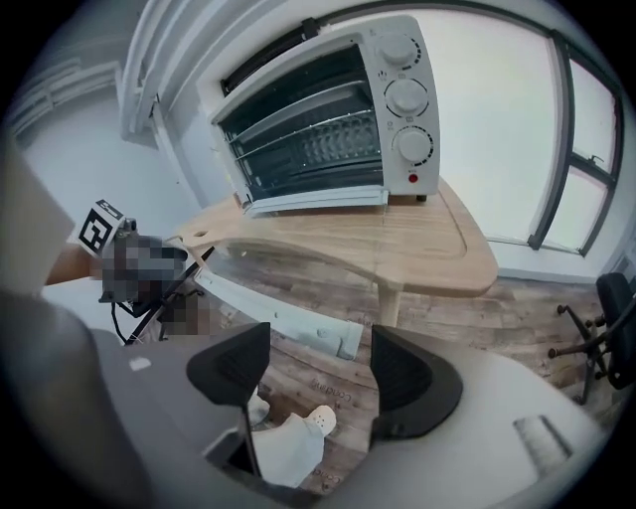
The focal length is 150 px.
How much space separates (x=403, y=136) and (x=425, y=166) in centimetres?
4.9

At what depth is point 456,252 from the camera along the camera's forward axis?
4.99 inches

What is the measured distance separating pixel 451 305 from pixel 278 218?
101.4 centimetres

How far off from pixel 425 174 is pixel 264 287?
1282 mm

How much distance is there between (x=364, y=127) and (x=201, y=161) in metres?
1.670

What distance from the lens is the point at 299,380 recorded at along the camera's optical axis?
0.625 m

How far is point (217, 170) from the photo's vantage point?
113.6 centimetres

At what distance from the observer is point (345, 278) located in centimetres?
106.9

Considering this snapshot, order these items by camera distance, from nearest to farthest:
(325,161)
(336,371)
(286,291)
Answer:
1. (325,161)
2. (336,371)
3. (286,291)

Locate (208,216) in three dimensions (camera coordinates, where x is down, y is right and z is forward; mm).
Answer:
(-180, -571, 647)

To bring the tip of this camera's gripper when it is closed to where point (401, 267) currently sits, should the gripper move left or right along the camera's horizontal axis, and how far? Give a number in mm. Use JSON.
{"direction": "right", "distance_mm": 86}

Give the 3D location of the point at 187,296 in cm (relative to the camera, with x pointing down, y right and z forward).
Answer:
(50.4, -149.0, 131.2)

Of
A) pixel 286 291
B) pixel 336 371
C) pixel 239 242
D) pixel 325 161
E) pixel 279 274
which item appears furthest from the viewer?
pixel 279 274

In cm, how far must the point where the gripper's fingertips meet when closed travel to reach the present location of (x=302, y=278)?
109.4

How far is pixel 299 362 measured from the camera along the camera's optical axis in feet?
2.293

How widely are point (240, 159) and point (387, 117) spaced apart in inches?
12.67

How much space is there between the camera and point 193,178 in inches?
52.26

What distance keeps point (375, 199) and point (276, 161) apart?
348 millimetres

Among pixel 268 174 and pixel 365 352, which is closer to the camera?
pixel 268 174

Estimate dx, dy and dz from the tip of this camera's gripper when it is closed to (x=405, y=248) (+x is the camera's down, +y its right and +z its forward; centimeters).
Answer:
(-5.7, 10.1, 4.6)

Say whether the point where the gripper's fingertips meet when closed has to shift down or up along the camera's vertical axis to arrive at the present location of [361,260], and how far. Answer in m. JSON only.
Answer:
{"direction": "up", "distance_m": 0.043}

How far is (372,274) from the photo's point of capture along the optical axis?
141 mm

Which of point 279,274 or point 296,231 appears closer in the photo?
point 296,231

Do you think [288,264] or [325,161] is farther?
[288,264]

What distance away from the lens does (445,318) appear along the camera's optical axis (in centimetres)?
64.9

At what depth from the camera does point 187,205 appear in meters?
1.328

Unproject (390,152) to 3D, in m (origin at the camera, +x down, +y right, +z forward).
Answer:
(-0.135, 0.094, 0.172)
